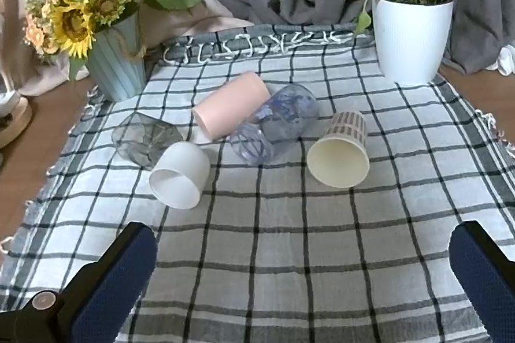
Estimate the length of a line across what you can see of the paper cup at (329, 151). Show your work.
Physical span ~ 6.9 cm
Endpoints: (308, 153), (366, 148)
Apparent span = sqrt((366 - 308)**2 + (153 - 148)**2) = 58 px
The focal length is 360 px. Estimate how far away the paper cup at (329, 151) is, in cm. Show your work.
Depth = focal length * physical span / apparent span = 360 * 6.9 / 58 = 42.8 cm
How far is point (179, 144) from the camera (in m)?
0.435
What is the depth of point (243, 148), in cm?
46.1
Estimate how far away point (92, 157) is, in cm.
51.1
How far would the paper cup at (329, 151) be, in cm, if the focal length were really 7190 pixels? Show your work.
Depth = focal length * physical span / apparent span = 7190 * 6.9 / 58 = 855.4 cm
